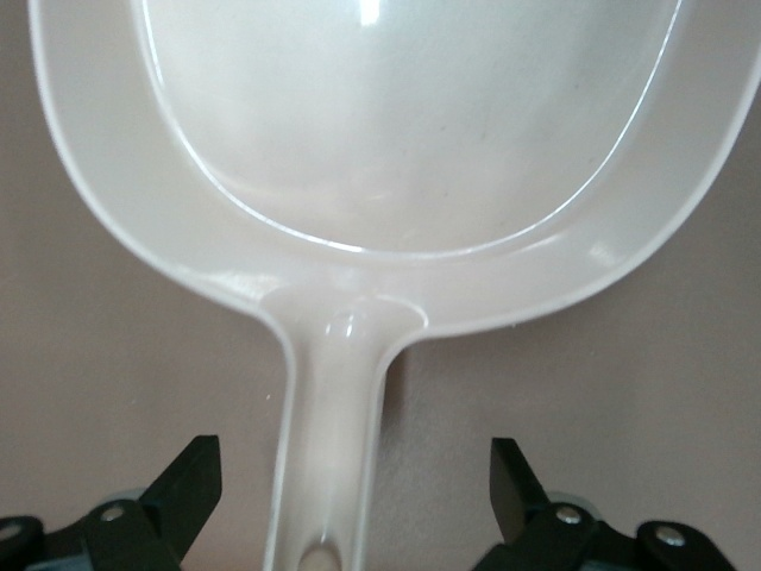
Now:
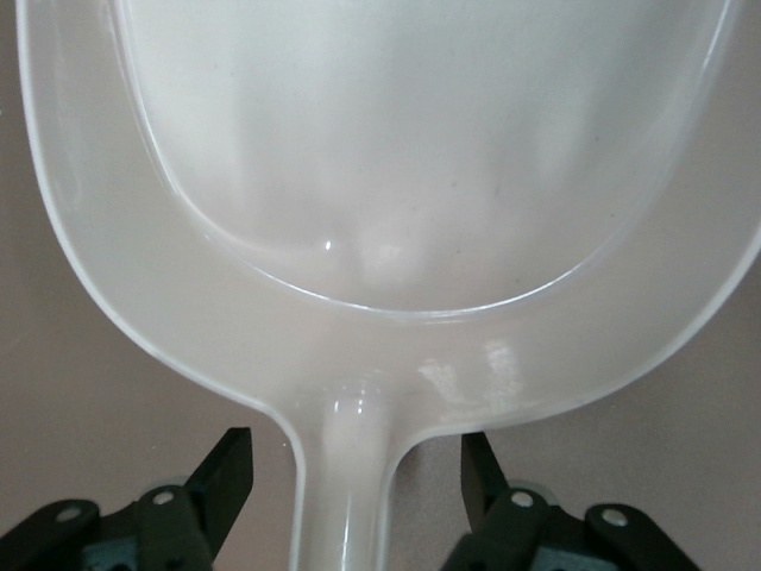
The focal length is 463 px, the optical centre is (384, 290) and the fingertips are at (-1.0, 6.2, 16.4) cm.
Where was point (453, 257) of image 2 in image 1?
[441, 199]
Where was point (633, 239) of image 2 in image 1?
[610, 178]
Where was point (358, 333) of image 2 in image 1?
[348, 269]
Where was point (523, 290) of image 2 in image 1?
[507, 233]
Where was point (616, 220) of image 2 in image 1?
[594, 162]
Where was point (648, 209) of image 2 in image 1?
[624, 150]
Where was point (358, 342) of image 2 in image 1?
[348, 275]
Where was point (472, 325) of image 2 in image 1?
[458, 264]
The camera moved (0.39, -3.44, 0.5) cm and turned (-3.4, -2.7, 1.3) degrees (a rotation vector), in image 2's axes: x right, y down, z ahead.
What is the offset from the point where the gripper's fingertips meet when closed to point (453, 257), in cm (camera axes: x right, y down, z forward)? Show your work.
Same point in image 1: (441, 199)
Lens distortion: small
Without the rotation = (441, 199) rotated by (3.4, 2.7, -1.3) degrees = (462, 168)
Parallax in y = 168 − 257 = -89 px
Pixels from centre = 168 − 290 = -122 px
Depth = (focal length × move down − pixels from centre × move ahead) ÷ parallax = (463 × (-3.44) − (-122) × 0.5) ÷ (-89) = (-1592.72 − (-61)) ÷ (-89) = -1531.72 ÷ (-89) = 17.2 cm
Right of the camera = (x − centre x) × depth ÷ focal length = (453 − 384) × 17.2 ÷ 463 = 2.6 cm
Down from the camera = (y − centre y) × depth ÷ focal length = (257 − 290) × 17.2 ÷ 463 = -1.2 cm
From the fingertips = (right, down, depth) − fingertips = (2.6, -1.2, 17.2) − (-1.0, 6.2, 16.4) = (3.6, -7.4, 0.8) cm
Is that point where the fingertips would close? no
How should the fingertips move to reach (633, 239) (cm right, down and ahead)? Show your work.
Same point in image 1: (610, 178)
Lens distortion: small
Without the rotation = (610, 178) rotated by (3.4, 2.7, -1.3) degrees = (639, 140)
Parallax in y = 140 − 239 = -99 px
Pixels from centre = 140 − 290 = -150 px
Depth = (focal length × move down − pixels from centre × move ahead) ÷ parallax = (463 × (-3.44) − (-150) × 0.5) ÷ (-99) = (-1592.72 − (-75)) ÷ (-99) = -1517.72 ÷ (-99) = 15.3 cm
Right of the camera = (x − centre x) × depth ÷ focal length = (633 − 384) × 15.3 ÷ 463 = 8.2 cm
Down from the camera = (y − centre y) × depth ÷ focal length = (239 − 290) × 15.3 ÷ 463 = -1.7 cm
From the fingertips = (right, down, depth) − fingertips = (8.2, -1.7, 15.3) − (-1.0, 6.2, 16.4) = (9.2, -7.9, -1.1) cm
Is that point where the fingertips would close? no
